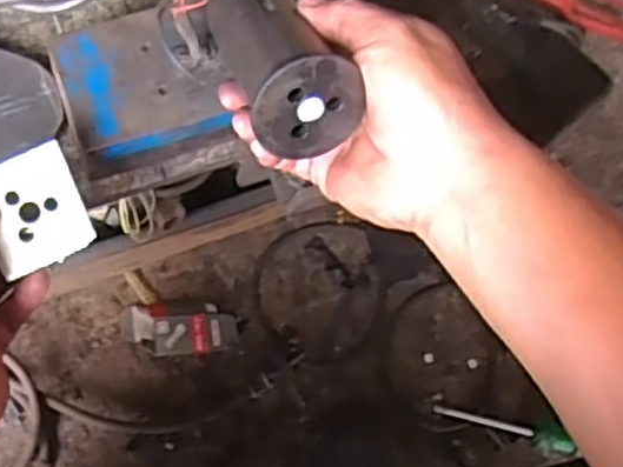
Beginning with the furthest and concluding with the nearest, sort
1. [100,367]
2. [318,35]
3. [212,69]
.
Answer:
[100,367], [212,69], [318,35]

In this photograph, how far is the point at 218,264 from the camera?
83.1 centimetres

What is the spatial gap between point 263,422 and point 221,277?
5.80 inches

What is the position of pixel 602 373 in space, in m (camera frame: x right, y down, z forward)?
(0.111, 0.056, 0.360)

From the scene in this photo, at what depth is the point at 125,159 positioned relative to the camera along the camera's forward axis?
0.494m

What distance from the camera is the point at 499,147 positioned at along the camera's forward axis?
39.1 cm

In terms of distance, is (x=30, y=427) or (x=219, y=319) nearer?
(x=30, y=427)

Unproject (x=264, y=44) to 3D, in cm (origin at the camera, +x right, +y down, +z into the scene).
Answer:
(-2.6, -9.5, 42.5)

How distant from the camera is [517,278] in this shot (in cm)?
38.1

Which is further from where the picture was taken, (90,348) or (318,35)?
(90,348)

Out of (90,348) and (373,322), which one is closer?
(90,348)

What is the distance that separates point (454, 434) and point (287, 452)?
0.155m

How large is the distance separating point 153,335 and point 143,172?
0.297 meters

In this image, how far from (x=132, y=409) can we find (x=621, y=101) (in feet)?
2.006

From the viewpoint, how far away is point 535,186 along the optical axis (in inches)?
15.09

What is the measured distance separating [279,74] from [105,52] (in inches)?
5.80

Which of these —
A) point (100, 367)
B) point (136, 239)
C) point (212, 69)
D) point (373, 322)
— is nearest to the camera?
point (212, 69)

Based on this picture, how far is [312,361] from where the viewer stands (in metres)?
0.825

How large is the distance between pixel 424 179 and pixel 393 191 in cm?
1.6

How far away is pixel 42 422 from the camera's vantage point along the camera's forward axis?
2.372 ft

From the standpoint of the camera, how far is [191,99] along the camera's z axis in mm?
492

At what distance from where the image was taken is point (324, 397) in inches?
32.09

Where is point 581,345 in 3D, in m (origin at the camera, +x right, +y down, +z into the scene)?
(0.104, 0.046, 0.365)
